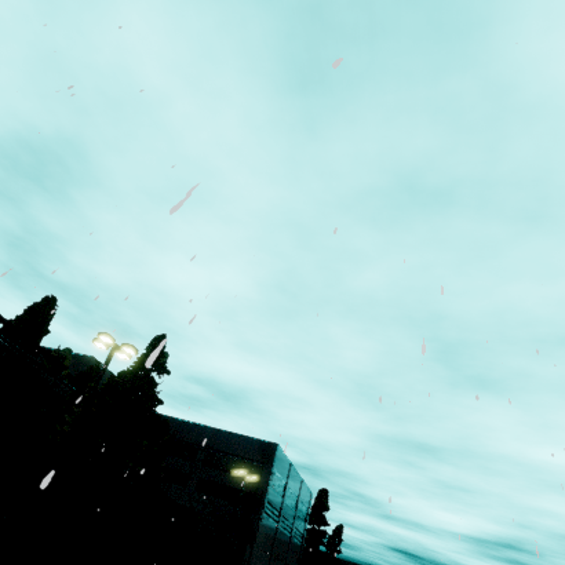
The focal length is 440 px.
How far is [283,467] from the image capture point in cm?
5490

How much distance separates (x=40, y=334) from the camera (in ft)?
107

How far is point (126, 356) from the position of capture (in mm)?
21970

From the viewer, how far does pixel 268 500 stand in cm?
5014

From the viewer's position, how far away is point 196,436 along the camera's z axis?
53.7 meters

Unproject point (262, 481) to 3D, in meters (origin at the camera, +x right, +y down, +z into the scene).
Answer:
(-2.59, 21.46, 49.35)

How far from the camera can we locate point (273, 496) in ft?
171

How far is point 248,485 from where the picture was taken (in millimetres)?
49550

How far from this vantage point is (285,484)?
56456mm

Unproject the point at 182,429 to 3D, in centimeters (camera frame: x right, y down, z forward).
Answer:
(-1266, 1807, 5450)

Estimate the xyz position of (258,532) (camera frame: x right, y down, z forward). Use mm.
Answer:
(-2900, 25544, 47121)

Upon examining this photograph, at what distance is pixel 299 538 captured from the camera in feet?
216
